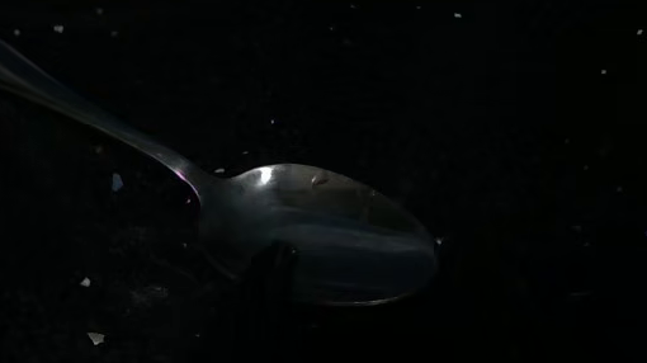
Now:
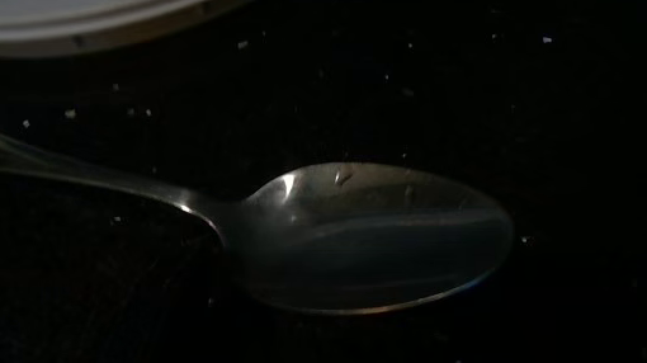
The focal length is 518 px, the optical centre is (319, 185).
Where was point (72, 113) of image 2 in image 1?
[61, 28]
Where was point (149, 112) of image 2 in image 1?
[127, 33]
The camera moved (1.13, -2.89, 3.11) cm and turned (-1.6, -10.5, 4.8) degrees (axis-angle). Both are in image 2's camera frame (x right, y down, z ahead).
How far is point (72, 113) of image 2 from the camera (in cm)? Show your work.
Same point in image 1: (61, 28)
Lens distortion: small
With the camera's turn undone = (61, 28) rotated by (1.6, 10.5, -4.8) degrees = (157, 41)
Parallax in x = 157 - 72 = 85 px
Pixels from centre = 157 - 319 = -162 px
Depth = (focal length * move right - pixels from centre * move ahead) / parallax = (518 * 1.13 - (-162) * 3.11) / 85 = (585.34 - (-503.82)) / 85 = 1089.16 / 85 = 12.8 cm
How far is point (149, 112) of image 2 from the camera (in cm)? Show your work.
Same point in image 1: (127, 33)
Lens distortion: small
With the camera's turn undone = (127, 33) rotated by (1.6, 10.5, -4.8) degrees = (216, 37)
Parallax in y = 37 - 112 = -75 px
Pixels from centre = 37 - 185 = -148 px
Depth = (focal length * move down - pixels from centre * move ahead) / parallax = (518 * (-2.89) - (-148) * 3.11) / (-75) = (-1497.02 - (-460.28)) / (-75) = -1036.74 / (-75) = 13.8 cm
